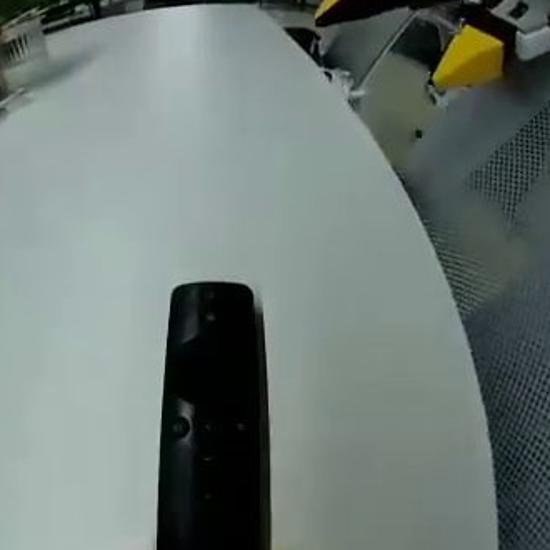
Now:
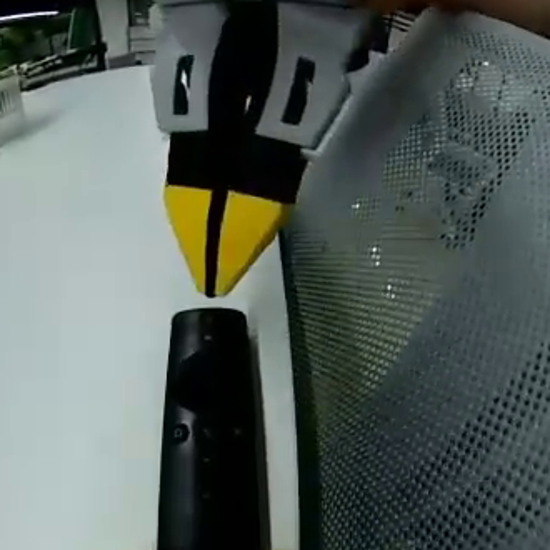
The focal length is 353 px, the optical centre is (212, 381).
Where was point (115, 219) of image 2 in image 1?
[231, 162]
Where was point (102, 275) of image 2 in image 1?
[250, 224]
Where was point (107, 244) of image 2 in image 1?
[237, 189]
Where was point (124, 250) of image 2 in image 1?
[261, 197]
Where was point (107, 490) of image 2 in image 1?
[339, 457]
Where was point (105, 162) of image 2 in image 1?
[179, 102]
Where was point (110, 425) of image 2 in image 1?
[325, 389]
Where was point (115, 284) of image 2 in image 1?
[270, 234]
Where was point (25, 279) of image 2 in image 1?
[147, 225]
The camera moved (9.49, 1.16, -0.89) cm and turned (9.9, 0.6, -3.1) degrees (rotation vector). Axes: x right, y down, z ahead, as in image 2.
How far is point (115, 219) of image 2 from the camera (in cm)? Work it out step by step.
Match in image 1: (231, 162)
Lens distortion: too large to triangulate
Depth by eye ≈ 25.0 cm
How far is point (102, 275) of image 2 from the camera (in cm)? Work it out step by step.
Match in image 1: (250, 224)
Lens distortion: too large to triangulate
Depth by eye ≈ 21.3 cm
